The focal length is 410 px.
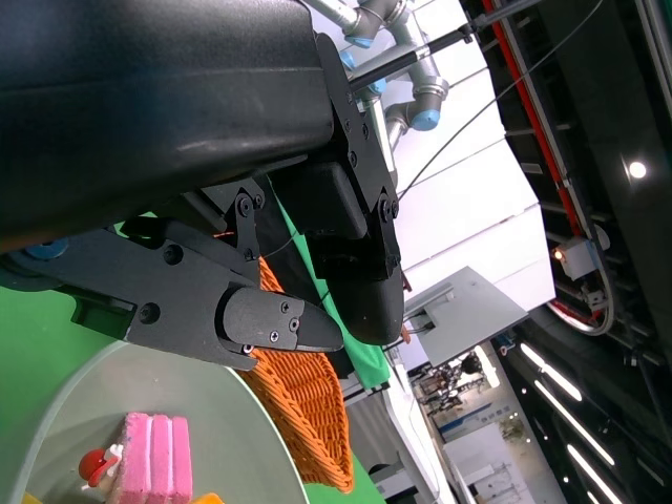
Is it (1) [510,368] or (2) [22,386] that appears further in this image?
(1) [510,368]

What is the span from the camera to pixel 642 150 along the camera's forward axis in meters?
3.261

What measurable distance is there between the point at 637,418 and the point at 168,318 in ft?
20.735

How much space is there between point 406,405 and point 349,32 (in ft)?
4.332

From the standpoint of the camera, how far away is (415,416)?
4.881 feet

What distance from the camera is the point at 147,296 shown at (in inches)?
3.46

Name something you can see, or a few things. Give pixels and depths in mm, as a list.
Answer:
- pink cake (152,462): 186 mm

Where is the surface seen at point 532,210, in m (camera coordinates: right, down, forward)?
(0.935, -0.211, 2.011)

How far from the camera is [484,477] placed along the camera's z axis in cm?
546.0

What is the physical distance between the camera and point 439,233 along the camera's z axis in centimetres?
198.0

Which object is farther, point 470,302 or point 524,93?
point 524,93

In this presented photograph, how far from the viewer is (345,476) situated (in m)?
0.381

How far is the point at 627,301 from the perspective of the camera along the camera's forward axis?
4.689 m

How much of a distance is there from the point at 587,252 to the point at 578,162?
112.9cm

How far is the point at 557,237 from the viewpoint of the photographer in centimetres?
519.7

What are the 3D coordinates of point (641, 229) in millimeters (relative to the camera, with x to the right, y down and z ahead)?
(2801, -225, 3806)

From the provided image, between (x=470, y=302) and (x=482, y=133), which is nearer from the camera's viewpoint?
(x=470, y=302)

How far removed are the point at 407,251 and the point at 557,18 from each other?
2119 millimetres
